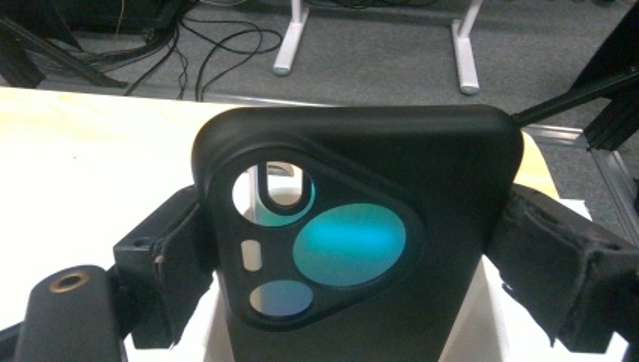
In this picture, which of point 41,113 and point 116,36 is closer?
point 41,113

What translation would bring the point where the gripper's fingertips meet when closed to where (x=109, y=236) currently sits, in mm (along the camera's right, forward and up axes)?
(-154, 113, -32)

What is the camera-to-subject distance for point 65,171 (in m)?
0.258

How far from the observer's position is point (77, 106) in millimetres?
329

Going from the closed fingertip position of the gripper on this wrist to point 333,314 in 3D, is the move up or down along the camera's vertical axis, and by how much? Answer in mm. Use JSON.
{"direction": "down", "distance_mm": 32}

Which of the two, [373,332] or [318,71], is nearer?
[373,332]

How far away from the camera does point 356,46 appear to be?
4.798 ft

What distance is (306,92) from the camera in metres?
1.284

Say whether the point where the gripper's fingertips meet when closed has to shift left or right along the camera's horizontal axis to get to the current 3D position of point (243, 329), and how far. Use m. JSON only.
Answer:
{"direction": "left", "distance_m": 0.030}

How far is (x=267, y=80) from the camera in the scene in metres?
1.318

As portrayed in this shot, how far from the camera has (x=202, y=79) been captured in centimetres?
131.9

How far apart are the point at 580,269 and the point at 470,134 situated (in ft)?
0.111

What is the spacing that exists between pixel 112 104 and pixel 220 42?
1.268 metres

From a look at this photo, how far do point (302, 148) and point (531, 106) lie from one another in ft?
4.903

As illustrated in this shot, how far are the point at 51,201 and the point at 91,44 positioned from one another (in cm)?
144.9

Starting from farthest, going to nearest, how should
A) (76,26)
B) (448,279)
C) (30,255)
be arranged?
(76,26), (30,255), (448,279)

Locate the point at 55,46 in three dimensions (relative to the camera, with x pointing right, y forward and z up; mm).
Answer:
(-938, 1157, 478)

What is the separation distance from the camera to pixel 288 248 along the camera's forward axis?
0.080 meters

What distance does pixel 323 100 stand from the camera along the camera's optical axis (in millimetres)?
1261

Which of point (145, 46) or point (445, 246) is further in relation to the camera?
point (145, 46)

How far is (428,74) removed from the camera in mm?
1361

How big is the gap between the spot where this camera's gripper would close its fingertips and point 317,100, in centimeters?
119.0

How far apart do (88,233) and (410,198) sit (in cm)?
23.8

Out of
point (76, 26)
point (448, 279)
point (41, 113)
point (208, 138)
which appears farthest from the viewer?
point (76, 26)

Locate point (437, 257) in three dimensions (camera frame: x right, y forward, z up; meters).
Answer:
(0.032, 0.087, -0.020)

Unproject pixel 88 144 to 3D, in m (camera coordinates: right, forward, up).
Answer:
(-0.211, 0.298, 0.033)

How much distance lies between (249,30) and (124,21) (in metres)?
0.506
